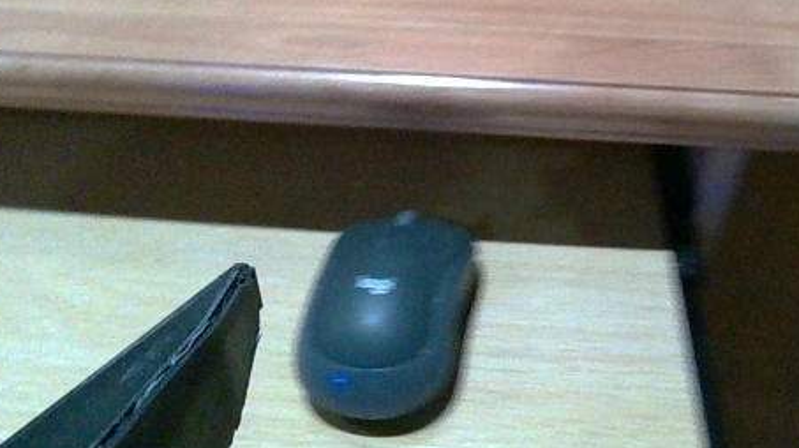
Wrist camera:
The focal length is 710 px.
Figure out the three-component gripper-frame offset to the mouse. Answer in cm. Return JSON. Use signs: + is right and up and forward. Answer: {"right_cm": -4.2, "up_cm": -10.4, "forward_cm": 10.4}
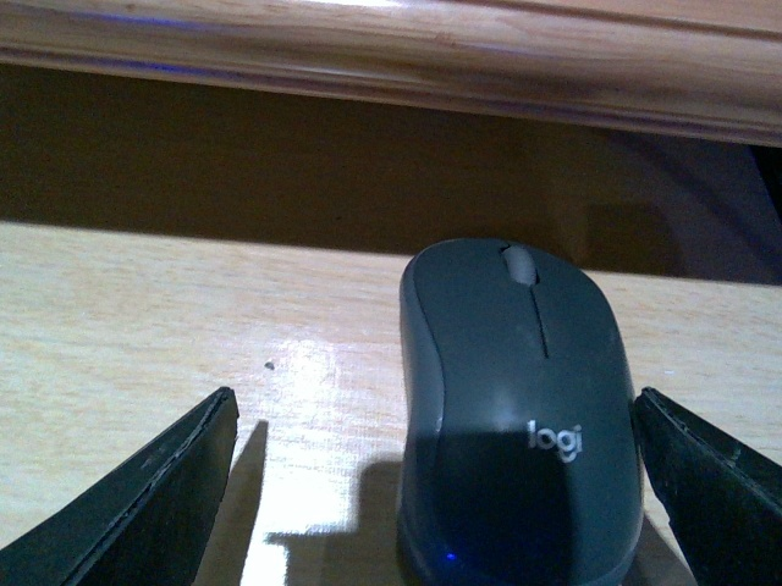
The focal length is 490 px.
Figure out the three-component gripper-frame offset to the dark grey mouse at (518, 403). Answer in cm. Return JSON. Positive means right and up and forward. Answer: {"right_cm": 1.9, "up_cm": 0.0, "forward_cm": 0.1}
